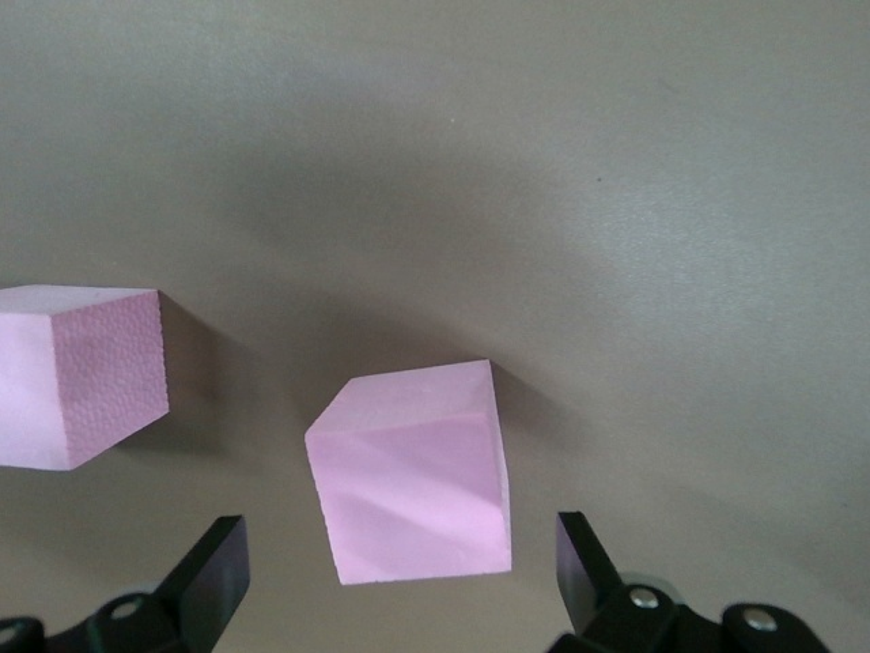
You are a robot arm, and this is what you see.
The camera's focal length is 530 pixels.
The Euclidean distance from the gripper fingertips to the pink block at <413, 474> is 0.6 inches.
